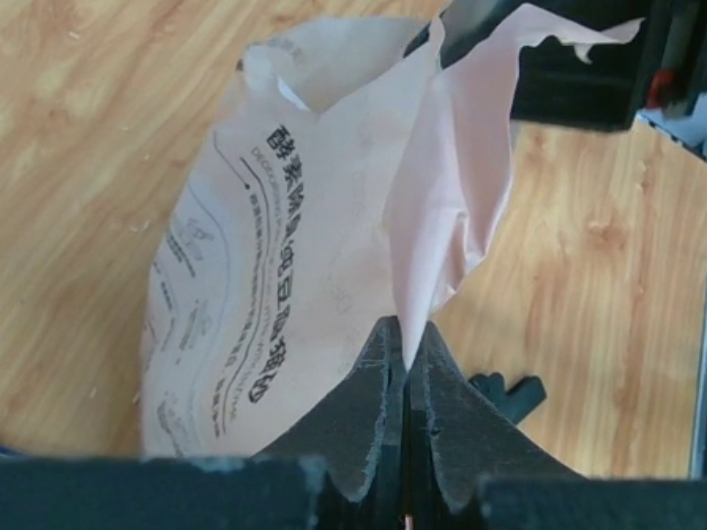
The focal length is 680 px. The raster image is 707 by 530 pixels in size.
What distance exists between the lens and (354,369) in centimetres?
11.3

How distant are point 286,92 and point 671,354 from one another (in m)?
0.44

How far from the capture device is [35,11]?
18.43 inches

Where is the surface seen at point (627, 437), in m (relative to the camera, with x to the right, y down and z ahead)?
(0.208, 0.131, 0.503)

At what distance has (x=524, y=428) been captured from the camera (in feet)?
1.56

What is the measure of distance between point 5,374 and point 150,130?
0.18 metres

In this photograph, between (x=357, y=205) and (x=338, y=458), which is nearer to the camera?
(x=338, y=458)

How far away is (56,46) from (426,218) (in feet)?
1.33

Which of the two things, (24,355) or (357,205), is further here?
(24,355)

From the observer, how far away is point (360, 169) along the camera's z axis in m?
0.19

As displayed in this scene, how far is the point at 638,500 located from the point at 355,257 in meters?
0.14

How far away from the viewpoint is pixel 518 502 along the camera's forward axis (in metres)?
0.03

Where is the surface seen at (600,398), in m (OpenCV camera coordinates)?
(0.190, 0.102, 0.509)

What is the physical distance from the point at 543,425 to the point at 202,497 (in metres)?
0.48

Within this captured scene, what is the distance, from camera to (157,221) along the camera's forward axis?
442mm

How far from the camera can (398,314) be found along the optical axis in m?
0.13

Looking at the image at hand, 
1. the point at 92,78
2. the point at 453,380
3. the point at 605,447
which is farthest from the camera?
the point at 605,447

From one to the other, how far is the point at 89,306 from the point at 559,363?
1.076 feet

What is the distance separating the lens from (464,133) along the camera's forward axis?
0.494ft

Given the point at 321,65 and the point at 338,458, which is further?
the point at 321,65

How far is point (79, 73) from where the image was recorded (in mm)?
461

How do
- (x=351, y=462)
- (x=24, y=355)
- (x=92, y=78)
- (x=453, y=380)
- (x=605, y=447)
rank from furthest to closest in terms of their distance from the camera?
(x=605, y=447)
(x=92, y=78)
(x=24, y=355)
(x=453, y=380)
(x=351, y=462)

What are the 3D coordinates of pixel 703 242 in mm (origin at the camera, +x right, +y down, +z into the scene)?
(333, -22, 621)
